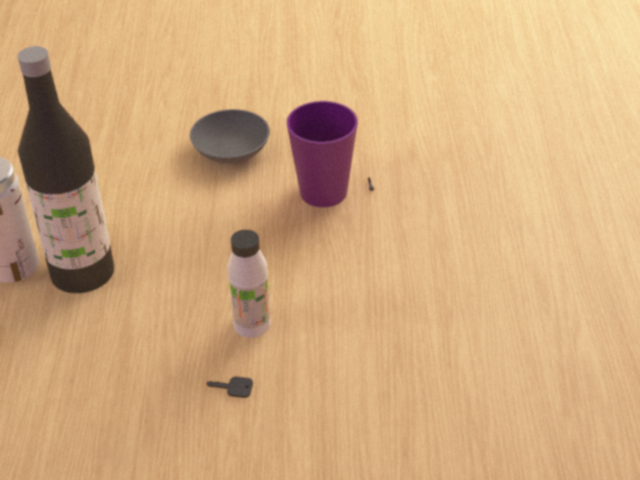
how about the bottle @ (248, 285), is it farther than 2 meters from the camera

No

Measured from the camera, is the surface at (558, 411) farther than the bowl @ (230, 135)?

No

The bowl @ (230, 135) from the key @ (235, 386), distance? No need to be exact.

0.4 meters

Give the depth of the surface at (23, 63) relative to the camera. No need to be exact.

1.1 meters

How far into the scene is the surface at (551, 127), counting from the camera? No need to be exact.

1.5 meters

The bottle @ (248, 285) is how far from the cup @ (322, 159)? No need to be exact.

0.2 meters

